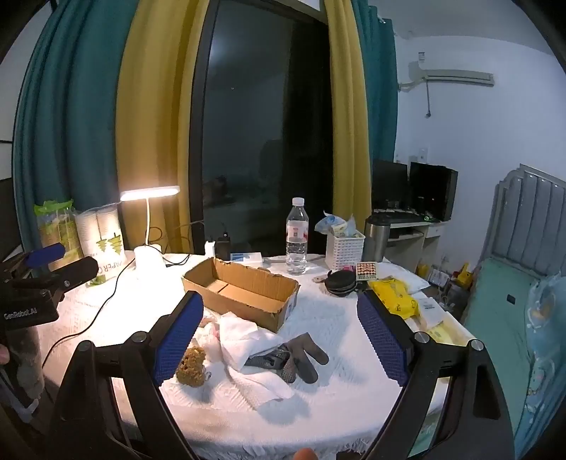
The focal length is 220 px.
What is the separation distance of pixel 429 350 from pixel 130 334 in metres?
0.504

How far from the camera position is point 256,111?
3.320 feet

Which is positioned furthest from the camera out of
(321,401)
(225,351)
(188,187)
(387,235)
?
(188,187)

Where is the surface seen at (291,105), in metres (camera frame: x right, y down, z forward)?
(0.067, -0.722, 1.103)

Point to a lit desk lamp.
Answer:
(148, 226)

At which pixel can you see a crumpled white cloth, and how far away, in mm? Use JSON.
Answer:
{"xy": [244, 335], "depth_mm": 345}

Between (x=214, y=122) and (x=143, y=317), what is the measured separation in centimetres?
88.0

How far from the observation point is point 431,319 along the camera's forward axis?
1.253 feet

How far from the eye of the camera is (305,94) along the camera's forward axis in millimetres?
1120

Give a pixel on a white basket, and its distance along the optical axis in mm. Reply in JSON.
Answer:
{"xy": [345, 247], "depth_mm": 633}

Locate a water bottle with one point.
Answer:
(296, 237)

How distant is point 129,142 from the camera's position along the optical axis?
0.581 m

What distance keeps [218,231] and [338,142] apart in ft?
2.582

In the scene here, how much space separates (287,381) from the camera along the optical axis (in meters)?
0.289

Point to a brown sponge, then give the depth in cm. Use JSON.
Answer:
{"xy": [191, 366], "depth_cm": 28.0}

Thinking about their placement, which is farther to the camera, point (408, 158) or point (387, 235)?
point (408, 158)

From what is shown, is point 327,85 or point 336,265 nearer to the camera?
point 336,265

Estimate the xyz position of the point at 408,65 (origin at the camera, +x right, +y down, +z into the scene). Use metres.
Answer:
(1.382, -1.781, 1.521)

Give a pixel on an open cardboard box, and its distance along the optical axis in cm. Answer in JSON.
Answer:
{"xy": [244, 289], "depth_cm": 55.3}

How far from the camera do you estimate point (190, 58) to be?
1.823ft

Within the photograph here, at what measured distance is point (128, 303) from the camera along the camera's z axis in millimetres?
439

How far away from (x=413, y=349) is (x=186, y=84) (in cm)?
87.0

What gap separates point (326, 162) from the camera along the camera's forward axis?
124.0cm
